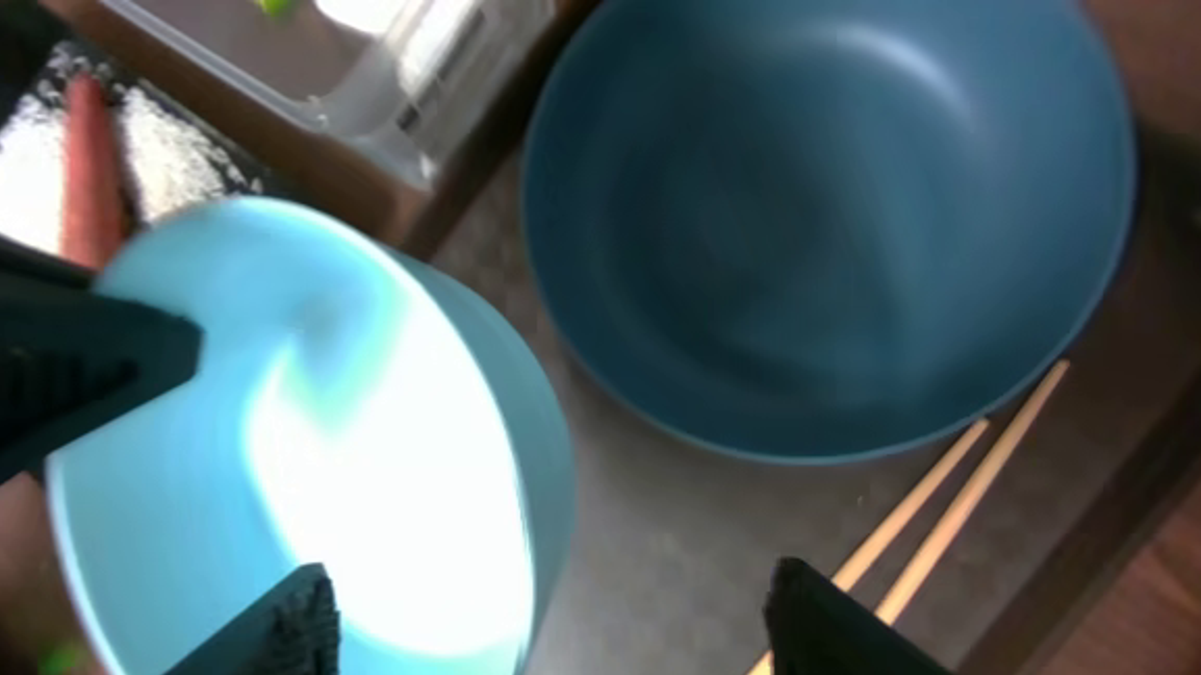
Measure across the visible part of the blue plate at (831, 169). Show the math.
Actual size ≈ 19.7 cm
Edge pixels: (527, 231), (1127, 231)
Size in the image = 1127 - 527 = 600 px
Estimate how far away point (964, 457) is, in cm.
25.1
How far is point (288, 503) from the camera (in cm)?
17.8
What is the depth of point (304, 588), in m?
0.081
